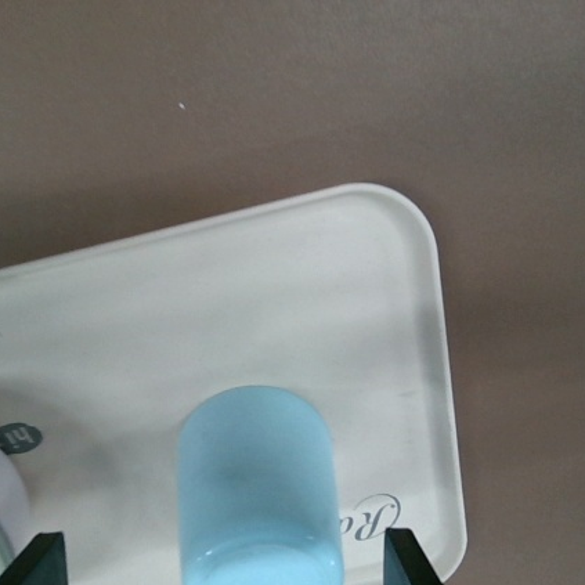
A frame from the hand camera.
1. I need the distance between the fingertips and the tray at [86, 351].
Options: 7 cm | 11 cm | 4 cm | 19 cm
11 cm
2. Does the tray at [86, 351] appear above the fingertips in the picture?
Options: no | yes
yes
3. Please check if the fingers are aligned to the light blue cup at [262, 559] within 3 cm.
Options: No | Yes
Yes
